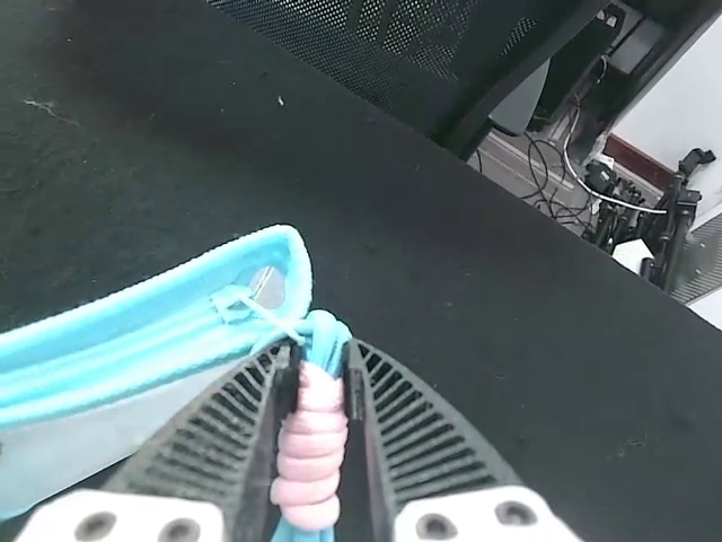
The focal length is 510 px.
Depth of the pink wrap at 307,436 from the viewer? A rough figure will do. 12 cm.
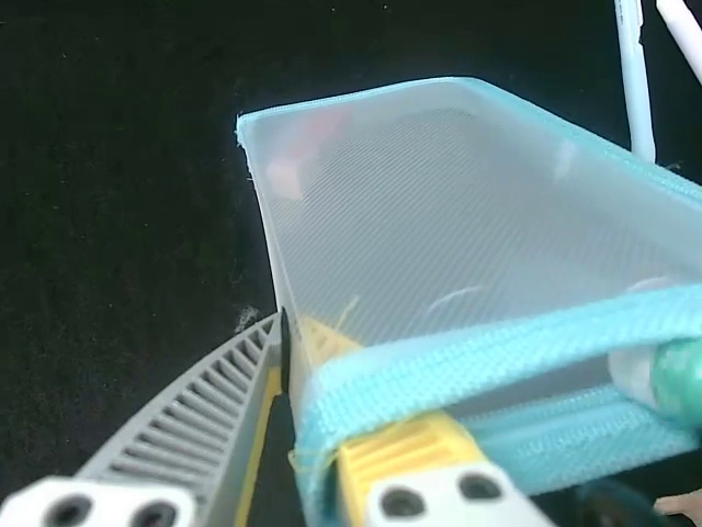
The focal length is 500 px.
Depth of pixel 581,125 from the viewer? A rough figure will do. 27 cm.
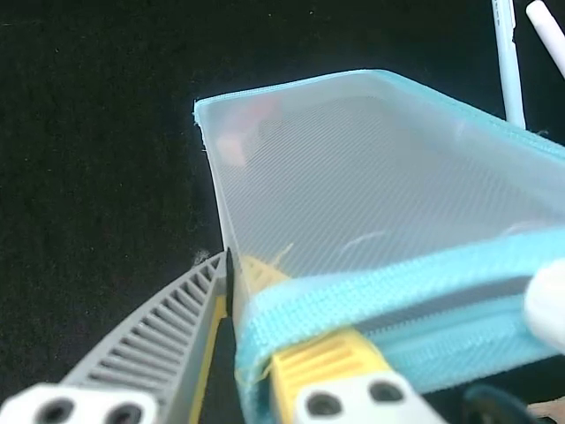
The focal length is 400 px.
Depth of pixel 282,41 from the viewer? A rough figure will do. 28 cm.
